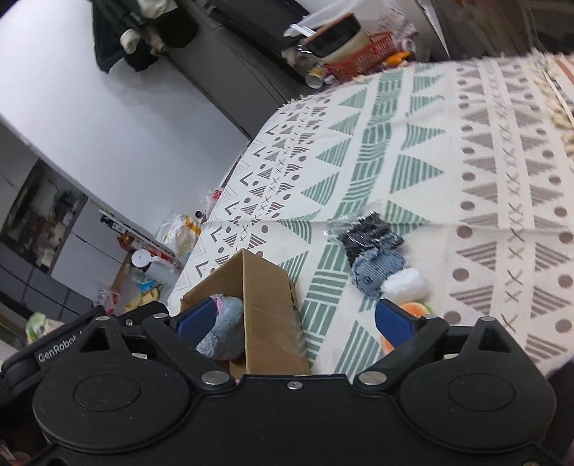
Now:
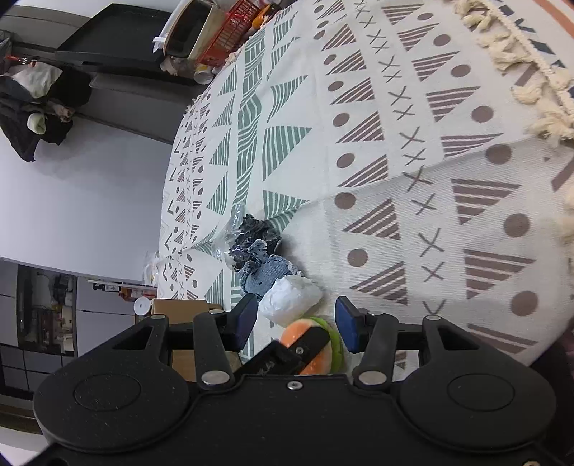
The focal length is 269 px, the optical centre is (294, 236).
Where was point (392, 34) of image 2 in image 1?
[516, 133]
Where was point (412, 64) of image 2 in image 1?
[525, 161]
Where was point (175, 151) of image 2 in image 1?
[267, 131]
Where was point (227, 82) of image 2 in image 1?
[353, 98]
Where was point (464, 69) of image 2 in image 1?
[557, 180]
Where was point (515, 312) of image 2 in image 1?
[557, 330]
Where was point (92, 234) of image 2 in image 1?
[129, 169]
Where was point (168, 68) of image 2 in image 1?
[289, 57]
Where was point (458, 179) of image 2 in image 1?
[539, 244]
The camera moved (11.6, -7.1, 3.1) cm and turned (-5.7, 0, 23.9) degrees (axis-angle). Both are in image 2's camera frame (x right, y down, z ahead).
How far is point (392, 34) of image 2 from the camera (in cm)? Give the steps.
Same point in image 1: (516, 133)
Lens distortion: too large to triangulate
Depth by eye ≈ 19.6 cm
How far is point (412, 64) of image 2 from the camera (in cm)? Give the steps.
Same point in image 1: (525, 161)
Lens distortion: too large to triangulate
Depth by eye ≈ 18.1 cm
